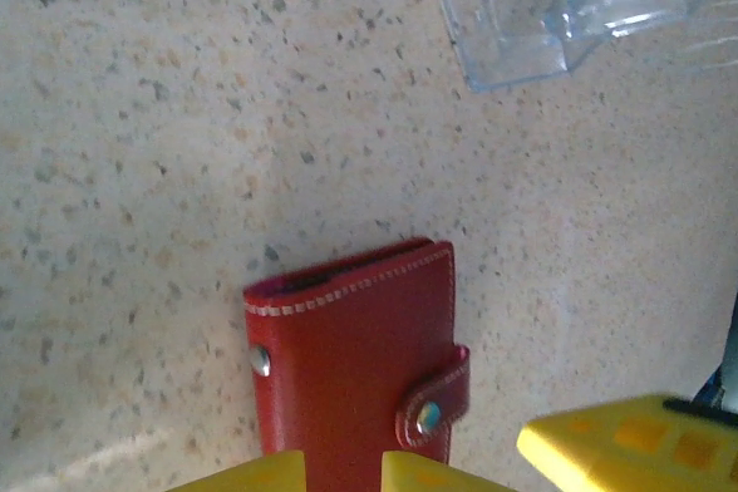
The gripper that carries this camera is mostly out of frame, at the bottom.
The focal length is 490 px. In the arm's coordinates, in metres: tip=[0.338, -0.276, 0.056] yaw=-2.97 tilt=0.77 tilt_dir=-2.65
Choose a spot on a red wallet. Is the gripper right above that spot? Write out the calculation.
Red wallet: at (363, 374)
Going straight down, the gripper lands at: (226, 397)
Gap right in the picture ≈ 0.033 m
Gap up in the picture ≈ 0.002 m
Picture right, in the arm's axes = (cos(yaw), sin(yaw)) = (cos(-2.97), sin(-2.97)) = (-0.985, -0.171)
Picture up, in the arm's axes = (-sin(yaw), cos(yaw)) = (0.171, -0.985)
Move = gap right × picture right + gap up × picture up = 0.033 × (-0.985, -0.171) + 0.002 × (0.171, -0.985) = (-0.032, -0.008) m
New position = tip + move = (0.338, -0.276) + (-0.032, -0.008) = (0.306, -0.284) m
Distance to move = √((-0.032)² + (-0.008)²) = 0.033 m
Lined up (within 0.02 m)? 0.033 ≥ 0.02, so no
